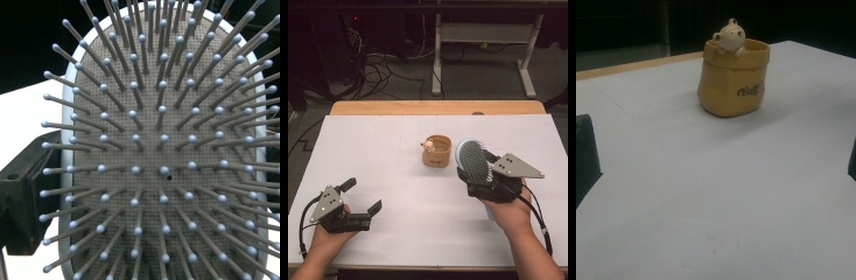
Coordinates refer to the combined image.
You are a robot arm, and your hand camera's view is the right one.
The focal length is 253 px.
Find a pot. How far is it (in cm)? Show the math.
Pixel: (732, 78)
Edge pixels: (702, 72), (764, 82)
Span in pixels = sqrt((764 - 702)**2 + (82 - 72)**2) = 63 px
Physical span ~ 7.3 cm
Depth = focal length * physical span / span in pixels = 253 * 7.3 / 63 = 29.3 cm
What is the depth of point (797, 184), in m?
0.21
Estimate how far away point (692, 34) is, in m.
2.03
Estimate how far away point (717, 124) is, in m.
0.29
